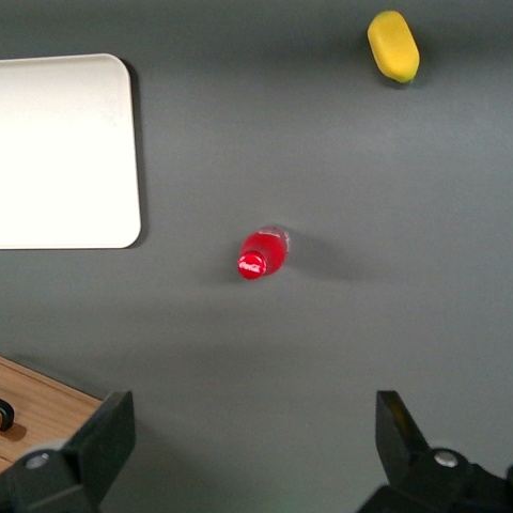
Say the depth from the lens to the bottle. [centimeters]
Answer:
43.2 cm.
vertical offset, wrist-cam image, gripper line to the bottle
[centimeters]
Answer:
Up by 2.6 cm.
